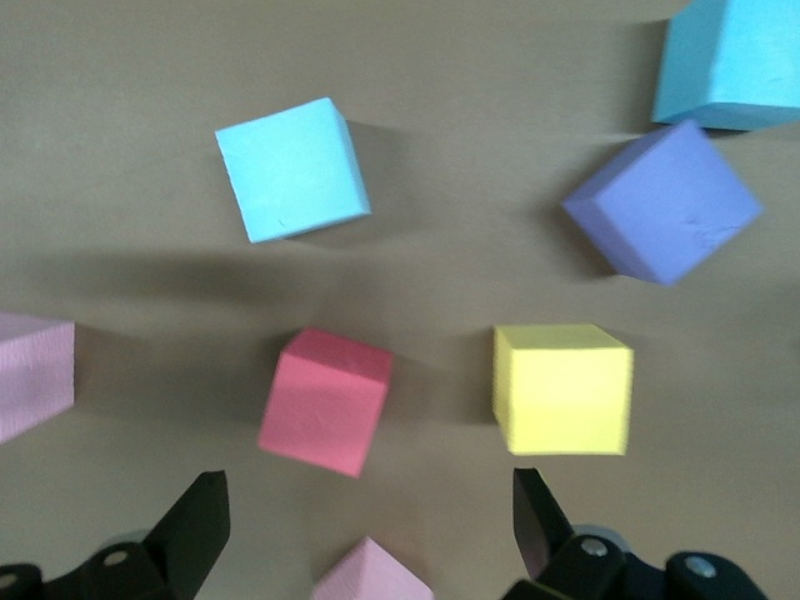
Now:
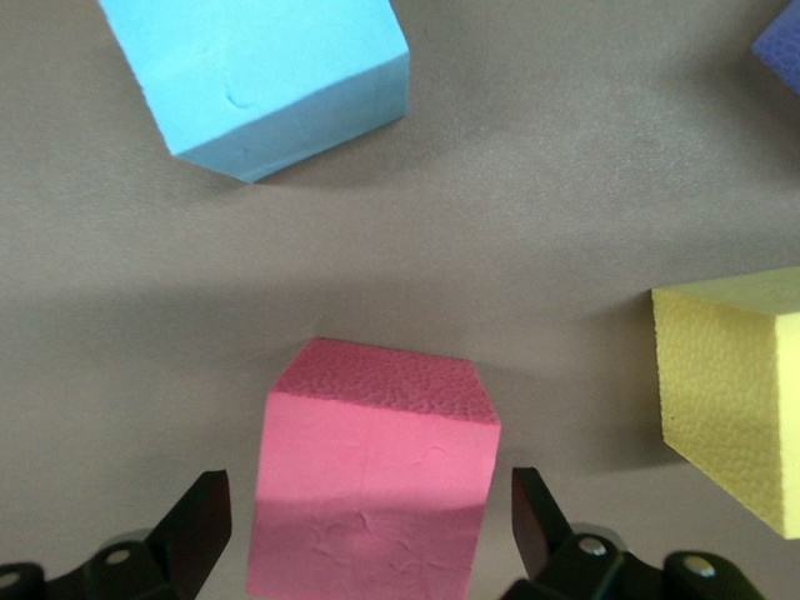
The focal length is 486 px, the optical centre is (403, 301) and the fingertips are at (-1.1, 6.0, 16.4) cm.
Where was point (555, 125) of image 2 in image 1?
[452, 230]
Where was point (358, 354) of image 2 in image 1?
[330, 340]
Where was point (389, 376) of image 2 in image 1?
[342, 355]
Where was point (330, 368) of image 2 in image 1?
[313, 346]
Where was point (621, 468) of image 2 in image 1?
[468, 423]
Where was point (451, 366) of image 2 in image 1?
[379, 354]
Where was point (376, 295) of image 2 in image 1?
[344, 309]
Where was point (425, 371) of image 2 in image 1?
[362, 354]
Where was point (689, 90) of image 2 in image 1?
[527, 221]
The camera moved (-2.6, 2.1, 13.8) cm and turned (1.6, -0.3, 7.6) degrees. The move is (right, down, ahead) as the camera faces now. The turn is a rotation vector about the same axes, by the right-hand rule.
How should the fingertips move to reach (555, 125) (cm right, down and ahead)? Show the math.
Match in image 1: (452, 230)
Lens distortion: small
With the camera's turn undone = (452, 230) rotated by (-1.6, 0.3, -7.6) degrees = (445, 238)
Parallax in y = 238 − 125 = 113 px
Pixels from centre = 238 − 301 = -63 px
Depth = (focal length × move down − pixels from centre × move ahead) / parallax = (486 × 2.1 − (-63) × 13.8) / 113 = (1020.6 − (-869.4)) / 113 = 1890 / 113 = 16.7 cm
Right of the camera = (x − centre x) × depth / focal length = (555 − 403) × 16.7 / 486 = 5.2 cm
Down from the camera = (y − centre y) × depth / focal length = (125 − 301) × 16.7 / 486 = -6.0 cm
Offset = (right, down, depth) − fingertips = (5.2, -6.0, 16.7) − (-1.1, 6.0, 16.4) = (6.3, -12.0, 0.3) cm
Between the fingers? no
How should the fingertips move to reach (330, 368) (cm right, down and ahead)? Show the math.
Match in image 1: (313, 346)
Lens distortion: small
With the camera's turn undone = (313, 346) rotated by (-1.6, 0.3, -7.6) degrees = (323, 371)
Parallax in x = 323 − 330 = -7 px, too small to triangulate
Estimated depth ≈ 14.4 cm
Right of the camera = (x − centre x) × depth / focal length = (330 − 403) × 14.4 / 486 = -2.2 cm
Down from the camera = (y − centre y) × depth / focal length = (368 − 301) × 14.4 / 486 = 2.0 cm
Offset = (right, down, depth) − fingertips = (-2.2, 2.0, 14.4) − (-1.1, 6.0, 16.4) = (-1.1, -4.0, -2.0) cm
Between the fingers? no
